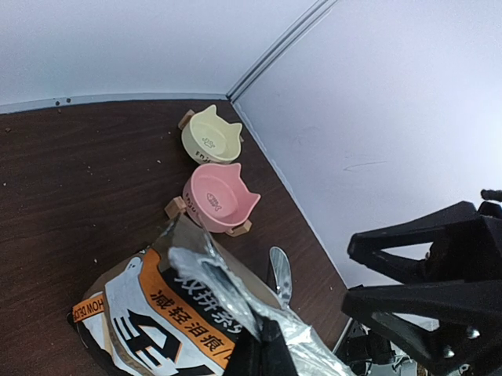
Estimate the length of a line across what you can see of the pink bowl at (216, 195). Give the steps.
Actual size ≈ 12.6 cm
Opposite edges: (199, 166), (236, 225)
Size in the image = √((236 − 199)² + (225 − 166)²) = 70 px
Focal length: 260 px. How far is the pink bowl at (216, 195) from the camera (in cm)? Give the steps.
Depth = focal length × actual size / size in the image = 260 × 12.6 / 70 = 46.8 cm
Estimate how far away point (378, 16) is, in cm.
50.6
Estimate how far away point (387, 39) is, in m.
0.51
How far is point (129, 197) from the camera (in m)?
0.40
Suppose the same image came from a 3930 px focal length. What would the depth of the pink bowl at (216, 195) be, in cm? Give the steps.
Depth = focal length × actual size / size in the image = 3930 × 12.6 / 70 = 707.4 cm
